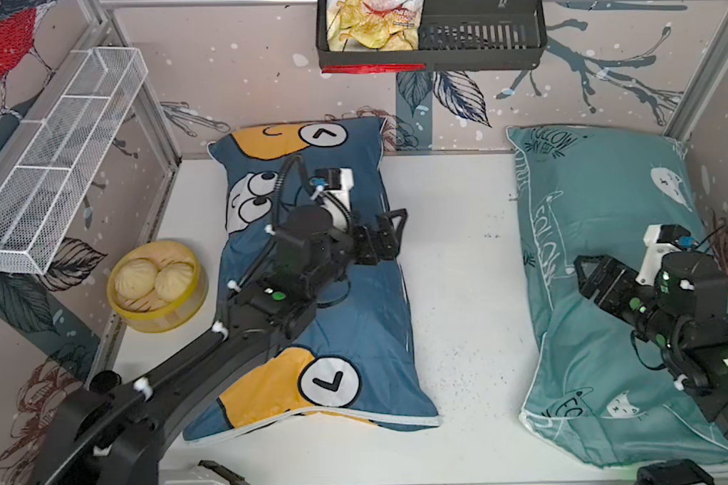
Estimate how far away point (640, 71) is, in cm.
110.8
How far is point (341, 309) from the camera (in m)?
0.729
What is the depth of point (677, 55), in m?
1.080
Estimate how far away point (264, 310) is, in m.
0.594
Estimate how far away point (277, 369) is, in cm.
80.6
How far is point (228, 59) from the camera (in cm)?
109.0
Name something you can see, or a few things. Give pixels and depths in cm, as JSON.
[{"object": "white wire mesh basket", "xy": [97, 88], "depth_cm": 91.9}, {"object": "yellow bowl", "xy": [157, 285], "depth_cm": 94.8}]
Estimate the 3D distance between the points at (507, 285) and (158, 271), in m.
0.661
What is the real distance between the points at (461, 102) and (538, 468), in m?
0.746
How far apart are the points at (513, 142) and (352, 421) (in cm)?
69.1
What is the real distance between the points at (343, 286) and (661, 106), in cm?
88.9
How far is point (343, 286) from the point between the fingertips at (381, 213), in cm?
14.3
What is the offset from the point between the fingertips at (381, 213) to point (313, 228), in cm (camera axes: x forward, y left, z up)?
-19.7, 7.6, -1.2
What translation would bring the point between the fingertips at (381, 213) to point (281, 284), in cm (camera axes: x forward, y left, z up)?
-16.7, 12.2, -8.4
